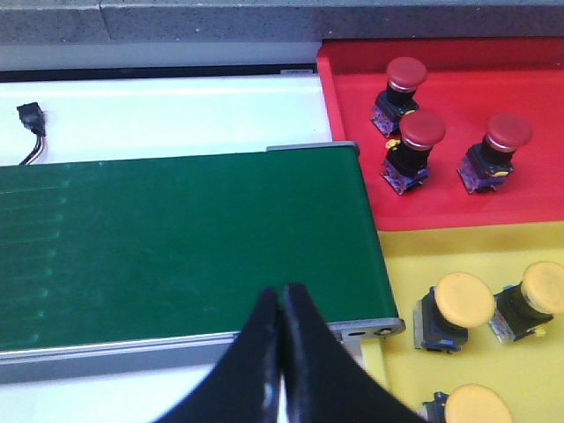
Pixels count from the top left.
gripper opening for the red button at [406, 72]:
36 mm
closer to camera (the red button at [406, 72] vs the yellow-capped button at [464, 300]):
The yellow-capped button
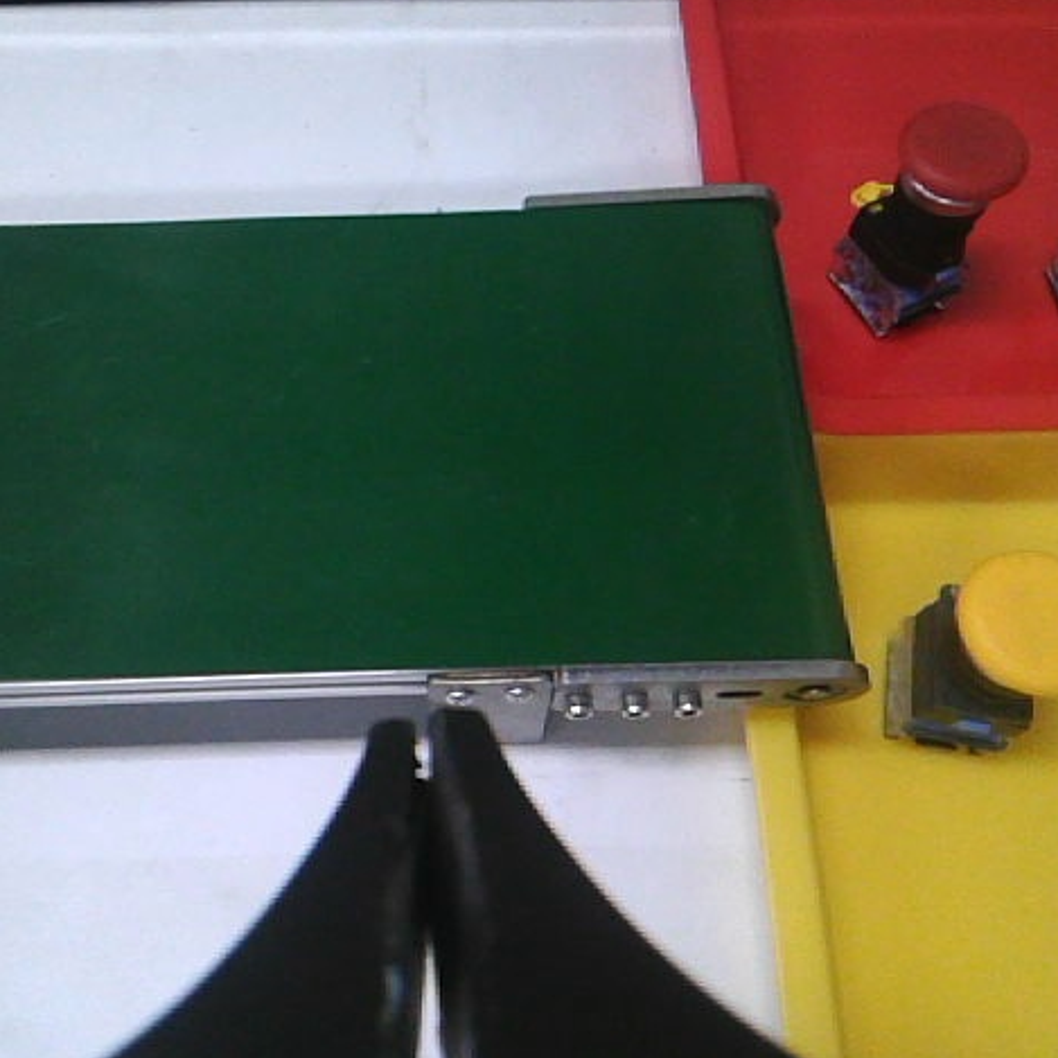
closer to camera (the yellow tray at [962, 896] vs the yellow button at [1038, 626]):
The yellow button
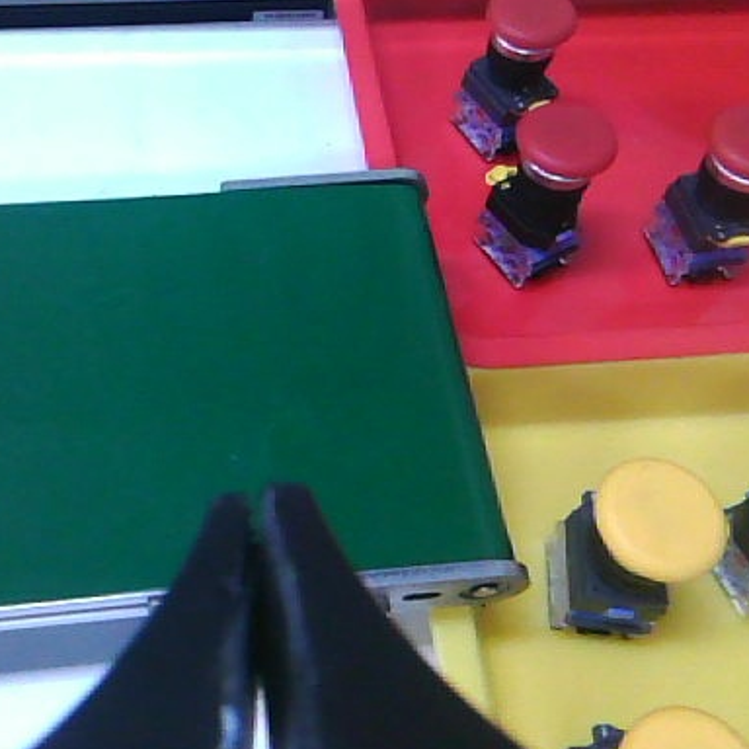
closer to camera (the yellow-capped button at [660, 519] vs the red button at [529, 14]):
The yellow-capped button
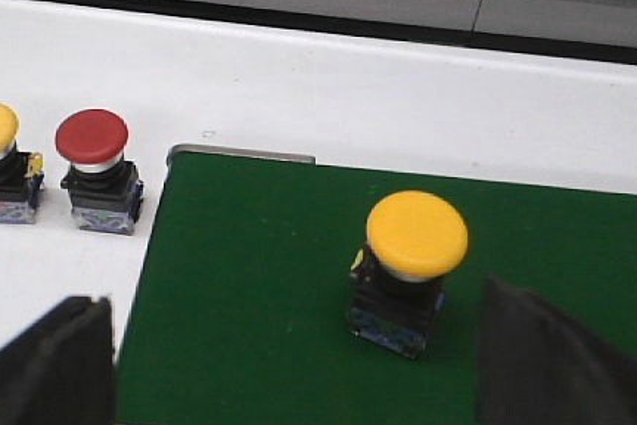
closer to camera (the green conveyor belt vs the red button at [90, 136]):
The green conveyor belt
